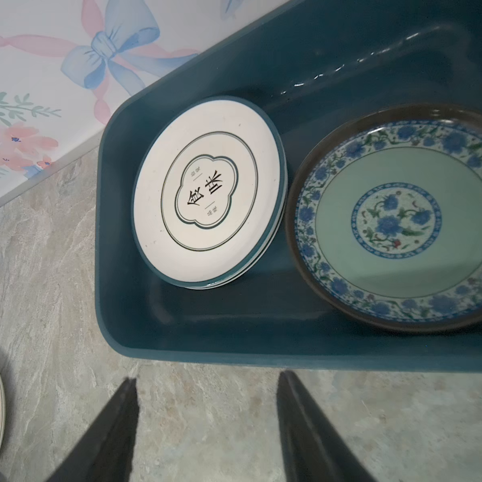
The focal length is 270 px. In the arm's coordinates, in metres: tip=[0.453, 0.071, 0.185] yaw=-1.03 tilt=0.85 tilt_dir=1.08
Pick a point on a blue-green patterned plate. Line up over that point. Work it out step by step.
Blue-green patterned plate: pixel (420, 217)
Going straight down, the gripper lands at: (280, 357)
Offset right in the image ≈ 0.092 m
Offset up in the image ≈ 0.089 m
Image right, in the arm's axes = (cos(yaw), sin(yaw)) = (cos(-1.03), sin(-1.03)) = (0.515, -0.857)
Image up, in the arm's axes = (-sin(yaw), cos(yaw)) = (0.857, 0.515)
Move = offset right * image right + offset up * image up = 0.092 * (0.515, -0.857) + 0.089 * (0.857, 0.515) = (0.124, -0.033) m
Target = tip + move = (0.453, 0.071) + (0.124, -0.033) = (0.577, 0.038) m
Length of the move = sqrt(0.124^2 + (-0.033)^2) = 0.128 m
Lined up already (within 0.02 m)? 0.128 >= 0.02, so no
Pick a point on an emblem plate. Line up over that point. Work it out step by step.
Emblem plate: pixel (207, 192)
Going straight down, the gripper lands at: (280, 357)
Offset right in the image ≈ -0.077 m
Offset up in the image ≈ 0.137 m
Image right, in the arm's axes = (cos(yaw), sin(yaw)) = (cos(-1.03), sin(-1.03)) = (0.515, -0.857)
Image up, in the arm's axes = (-sin(yaw), cos(yaw)) = (0.857, 0.515)
Move = offset right * image right + offset up * image up = -0.077 * (0.515, -0.857) + 0.137 * (0.857, 0.515) = (0.078, 0.137) m
Target = tip + move = (0.453, 0.071) + (0.078, 0.137) = (0.531, 0.208) m
Length of the move = sqrt(0.078^2 + 0.137^2) = 0.158 m
Lined up already (within 0.02 m)? 0.158 >= 0.02, so no
